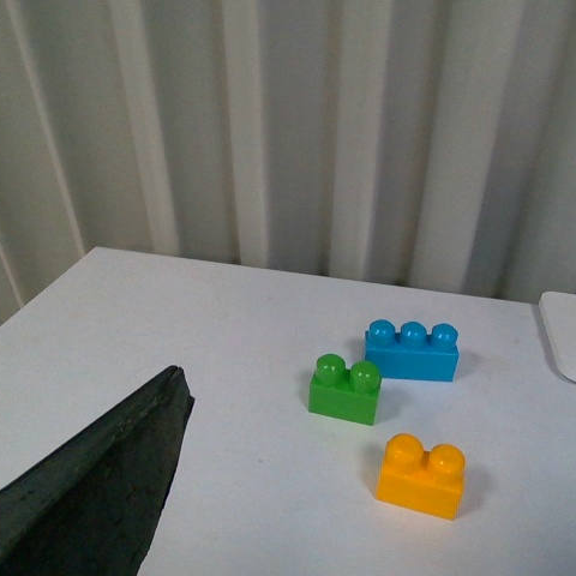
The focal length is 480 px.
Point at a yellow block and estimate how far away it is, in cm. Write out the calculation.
Location: (421, 477)
Opposite edges: (382, 465), (463, 486)
Span in the image = sqrt((463 - 382)**2 + (486 - 465)**2) = 84 px
Actual span ~ 6.2 cm
Distance = focal length * actual span / span in the image = 480 * 6.2 / 84 = 35.4 cm
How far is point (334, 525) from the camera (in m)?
0.367
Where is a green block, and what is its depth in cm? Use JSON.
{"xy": [346, 389], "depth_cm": 43.6}
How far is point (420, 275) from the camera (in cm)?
69.7
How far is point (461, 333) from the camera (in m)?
0.589
